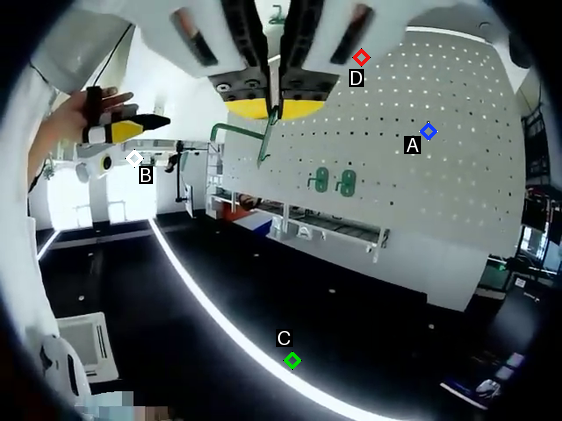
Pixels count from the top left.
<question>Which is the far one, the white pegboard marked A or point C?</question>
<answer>point C</answer>
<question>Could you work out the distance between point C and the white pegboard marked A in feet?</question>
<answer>7.0</answer>
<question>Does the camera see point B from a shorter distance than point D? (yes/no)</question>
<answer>no</answer>
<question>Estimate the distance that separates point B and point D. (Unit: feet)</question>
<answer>13.9</answer>
